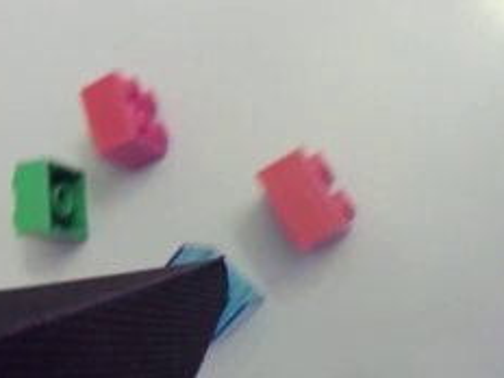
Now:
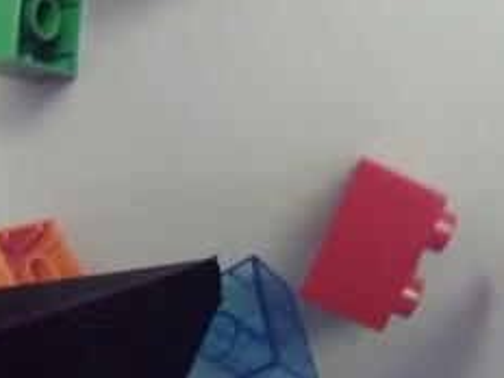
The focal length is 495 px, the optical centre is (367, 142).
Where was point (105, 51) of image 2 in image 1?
[106, 219]
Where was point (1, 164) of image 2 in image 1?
hidden
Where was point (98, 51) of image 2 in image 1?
[102, 219]
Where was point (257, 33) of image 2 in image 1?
[201, 205]
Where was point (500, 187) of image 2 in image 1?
[367, 288]
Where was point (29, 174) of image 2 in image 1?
hidden
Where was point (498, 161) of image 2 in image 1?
[363, 272]
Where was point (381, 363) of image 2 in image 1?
out of view
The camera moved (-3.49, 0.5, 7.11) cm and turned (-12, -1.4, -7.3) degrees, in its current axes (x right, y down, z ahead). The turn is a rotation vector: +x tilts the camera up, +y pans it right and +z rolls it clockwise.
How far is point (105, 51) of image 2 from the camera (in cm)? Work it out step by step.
Match in image 1: (106, 219)
Lens distortion: too large to triangulate
Depth: about 13.0 cm
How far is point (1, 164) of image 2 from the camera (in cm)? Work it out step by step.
Match in image 1: hidden, so can't triangulate
Depth: about 13.0 cm
